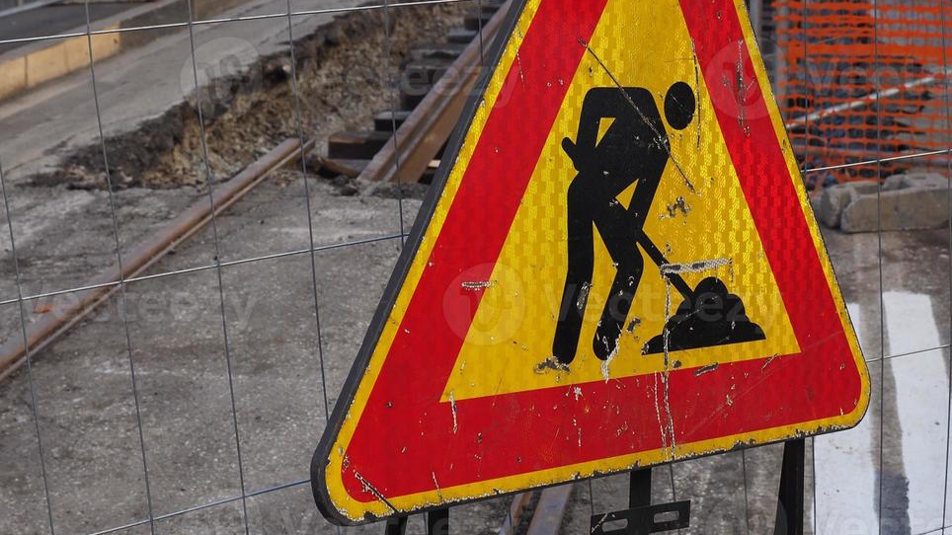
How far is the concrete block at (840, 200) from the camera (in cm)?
630.1
